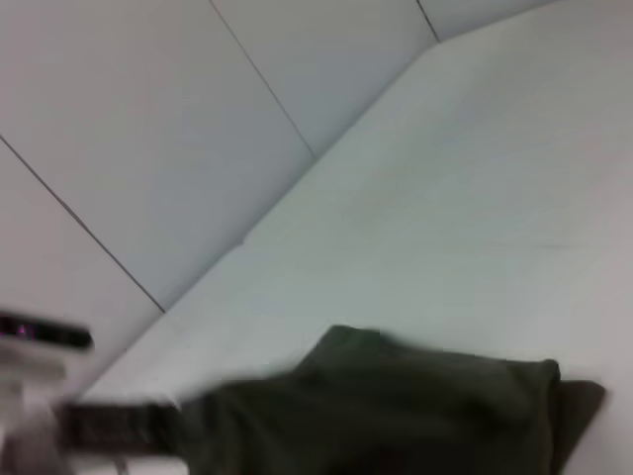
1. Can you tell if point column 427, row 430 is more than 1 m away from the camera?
no
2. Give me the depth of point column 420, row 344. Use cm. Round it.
51 cm
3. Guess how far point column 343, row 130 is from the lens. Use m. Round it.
1.13 m
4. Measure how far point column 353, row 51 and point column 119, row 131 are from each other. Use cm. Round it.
47 cm
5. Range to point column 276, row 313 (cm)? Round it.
71 cm
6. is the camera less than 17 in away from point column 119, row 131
no
